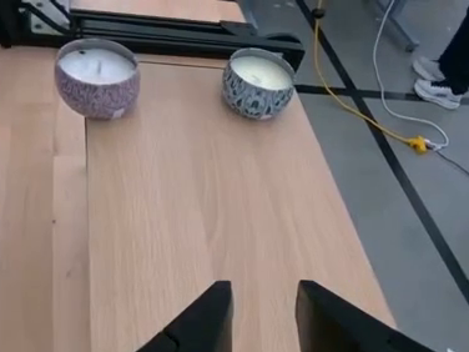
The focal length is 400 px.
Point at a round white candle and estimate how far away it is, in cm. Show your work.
Position in the image: (97, 66)
Edges: (60, 66), (134, 66)
Size in the image = 134 − 60 = 74 px
True size ≈ 5.3 cm
Distance = focal length × true size ÷ size in the image = 400 × 5.3 ÷ 74 = 28.6 cm
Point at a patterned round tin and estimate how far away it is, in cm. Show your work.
Position in the image: (102, 101)
Edges: (55, 79), (139, 79)
Size in the image = 139 − 55 = 84 px
True size ≈ 5.9 cm
Distance = focal length × true size ÷ size in the image = 400 × 5.9 ÷ 84 = 28.1 cm
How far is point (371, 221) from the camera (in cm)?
174.7
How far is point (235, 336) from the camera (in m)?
0.24
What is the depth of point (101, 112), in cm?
30.6
